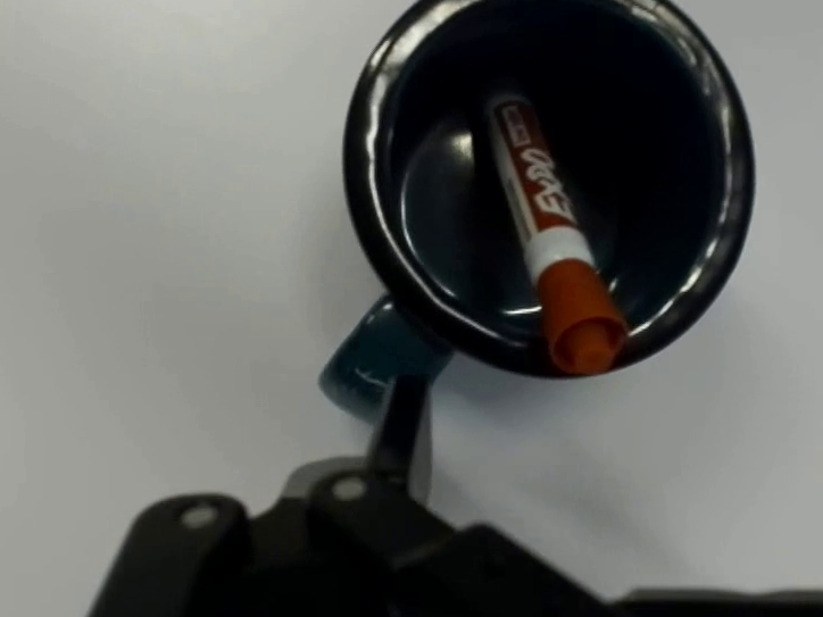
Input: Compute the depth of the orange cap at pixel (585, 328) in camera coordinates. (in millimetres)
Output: 195
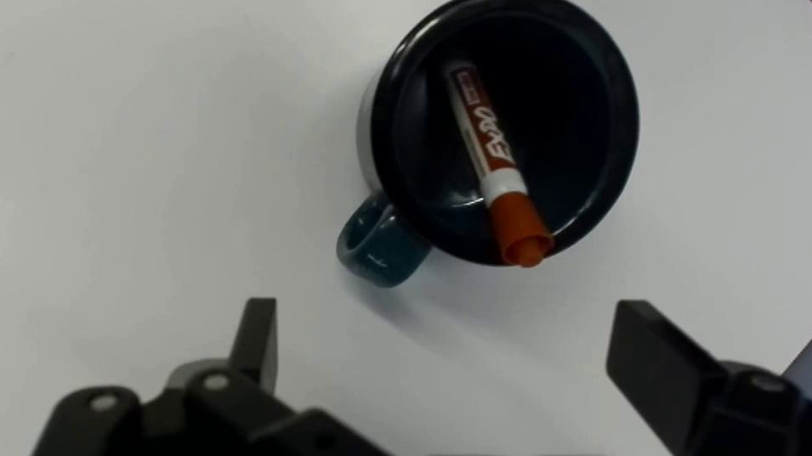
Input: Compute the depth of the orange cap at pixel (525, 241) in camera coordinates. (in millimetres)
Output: 232
